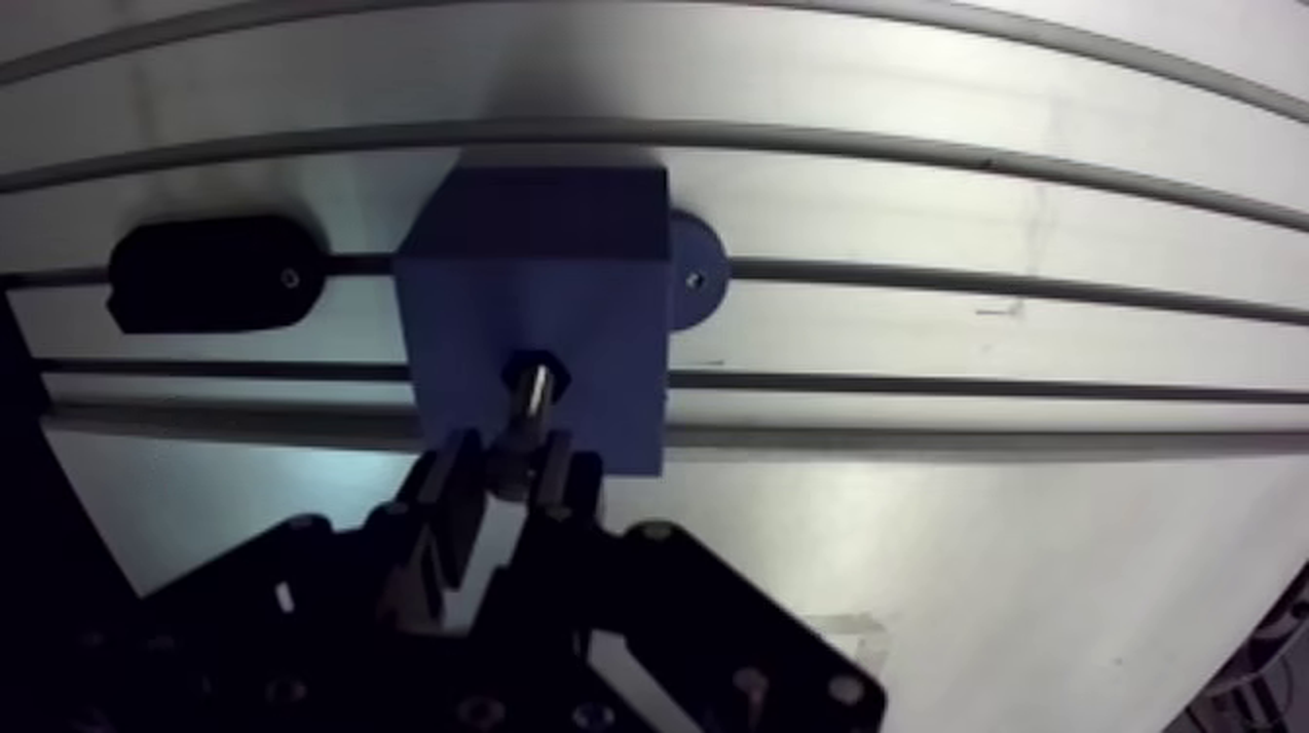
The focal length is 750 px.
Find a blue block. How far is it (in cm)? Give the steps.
Location: (534, 268)
Edge pixels: (402, 321), (669, 321)
Size in the image = 669 - 402 = 267 px
Actual size: about 7.3 cm
Depth = focal length * actual size / size in the image = 750 * 7.3 / 267 = 20.5 cm
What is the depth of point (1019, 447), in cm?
31.0
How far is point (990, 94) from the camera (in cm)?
22.3
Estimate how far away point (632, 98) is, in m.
0.229
